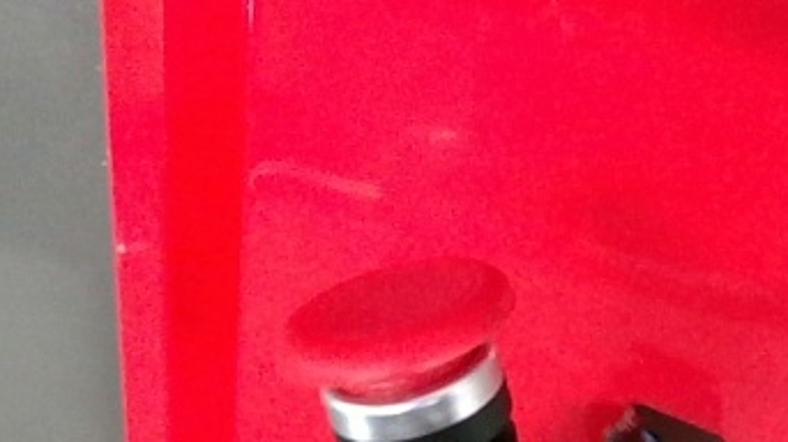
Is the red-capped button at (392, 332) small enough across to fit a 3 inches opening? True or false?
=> True.
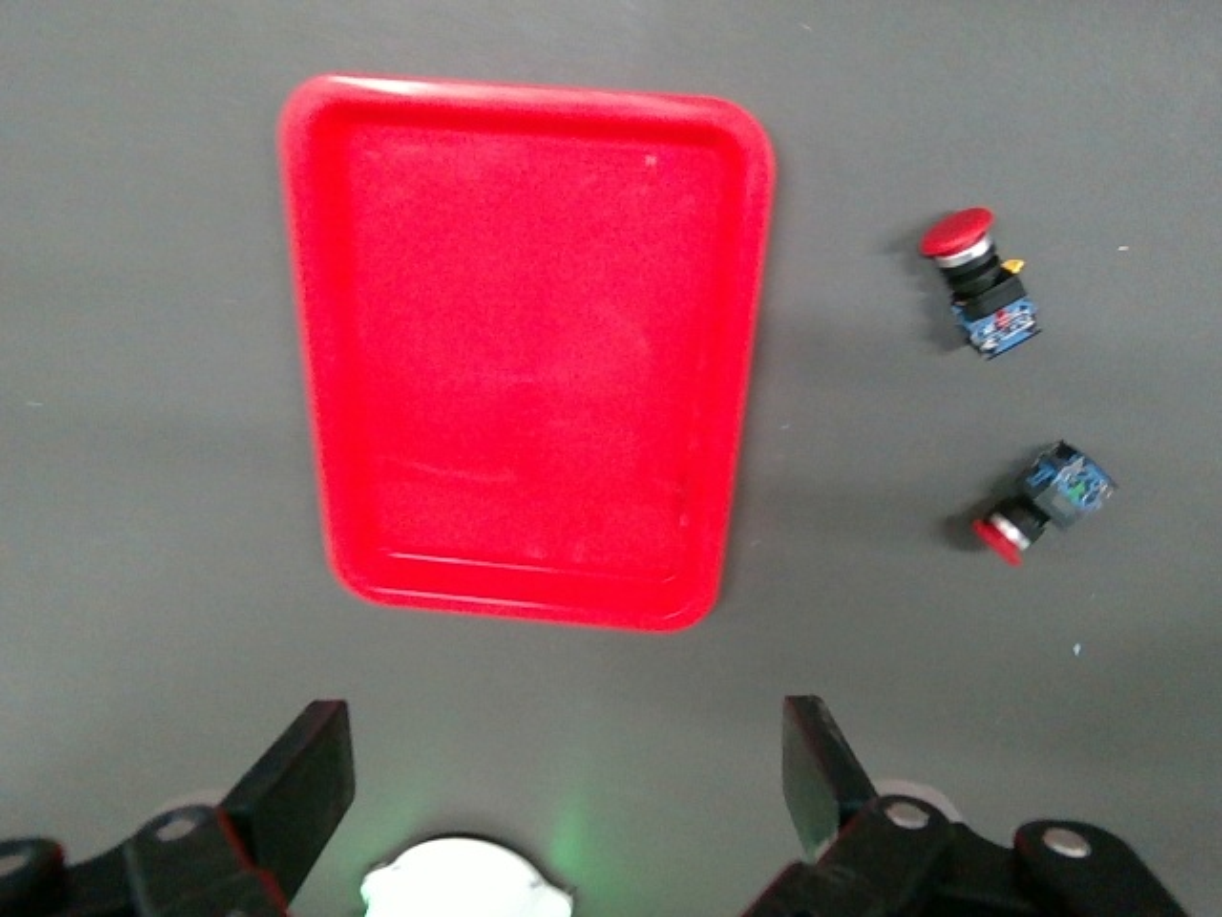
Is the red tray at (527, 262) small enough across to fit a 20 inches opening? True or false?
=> True.
